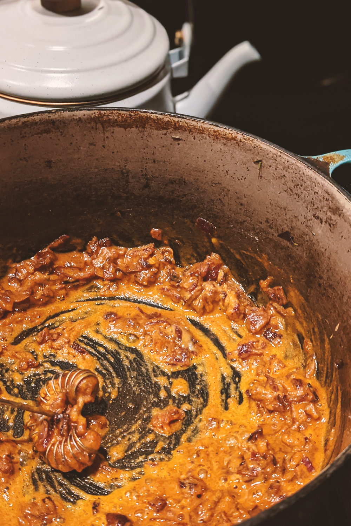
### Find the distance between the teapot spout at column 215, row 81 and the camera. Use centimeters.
Roughly 62.7cm

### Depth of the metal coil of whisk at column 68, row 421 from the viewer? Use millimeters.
Roughly 495mm

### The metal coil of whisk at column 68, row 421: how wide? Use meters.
Roughly 0.051m

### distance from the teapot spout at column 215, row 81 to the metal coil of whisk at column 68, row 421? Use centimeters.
Roughly 31.2cm

